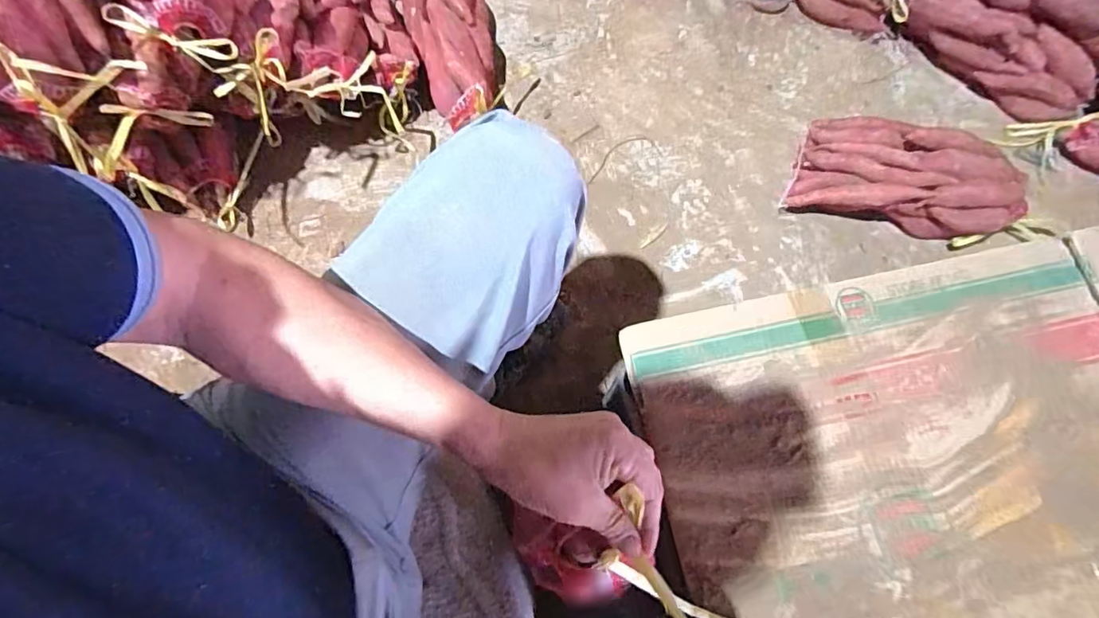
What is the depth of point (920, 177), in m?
0.789
